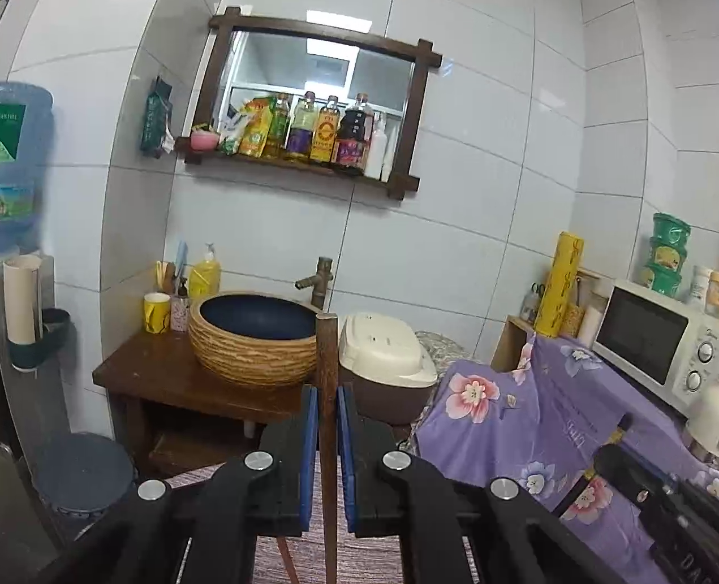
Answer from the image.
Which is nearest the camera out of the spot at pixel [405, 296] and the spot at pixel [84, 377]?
The spot at pixel [84, 377].
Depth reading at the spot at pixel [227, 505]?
2.3 in.
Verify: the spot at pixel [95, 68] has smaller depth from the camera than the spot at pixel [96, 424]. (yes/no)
Yes.
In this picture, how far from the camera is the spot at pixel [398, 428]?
30.2 in.
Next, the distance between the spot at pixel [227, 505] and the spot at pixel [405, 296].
45.2 in.
